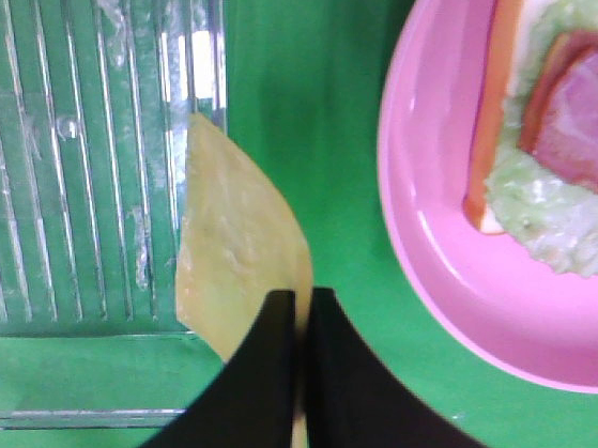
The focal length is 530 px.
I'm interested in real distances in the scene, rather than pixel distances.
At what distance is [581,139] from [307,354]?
133mm

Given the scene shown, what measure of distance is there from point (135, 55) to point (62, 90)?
0.031 metres

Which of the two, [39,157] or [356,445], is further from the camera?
[39,157]

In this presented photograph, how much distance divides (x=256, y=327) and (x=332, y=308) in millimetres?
16

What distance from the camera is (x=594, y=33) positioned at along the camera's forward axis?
17.0 centimetres

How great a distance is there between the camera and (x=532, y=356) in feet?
0.733

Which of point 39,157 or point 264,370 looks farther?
point 39,157

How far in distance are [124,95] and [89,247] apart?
0.219 ft

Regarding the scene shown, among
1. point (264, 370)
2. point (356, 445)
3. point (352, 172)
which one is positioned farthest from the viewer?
point (352, 172)

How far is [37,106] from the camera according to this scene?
0.200 metres

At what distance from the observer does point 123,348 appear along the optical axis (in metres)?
0.233

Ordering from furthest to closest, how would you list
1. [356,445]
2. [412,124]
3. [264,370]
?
[412,124] > [264,370] > [356,445]

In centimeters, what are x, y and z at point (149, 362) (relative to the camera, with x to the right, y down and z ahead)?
(-6.2, 5.7, 22.4)

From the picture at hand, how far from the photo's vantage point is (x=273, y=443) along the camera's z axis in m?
0.065

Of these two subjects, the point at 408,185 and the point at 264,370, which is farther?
the point at 408,185

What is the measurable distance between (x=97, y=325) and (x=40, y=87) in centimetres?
10.4

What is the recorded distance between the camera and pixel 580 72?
0.170 metres

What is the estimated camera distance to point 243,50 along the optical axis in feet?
0.638

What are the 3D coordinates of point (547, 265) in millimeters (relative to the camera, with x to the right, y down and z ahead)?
(105, 17, 228)

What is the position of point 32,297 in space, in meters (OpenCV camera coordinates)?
(-0.114, 0.031, 0.231)

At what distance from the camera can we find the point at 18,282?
0.747 ft

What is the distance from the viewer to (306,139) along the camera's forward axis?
8.22 inches

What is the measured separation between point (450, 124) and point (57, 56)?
0.150 meters
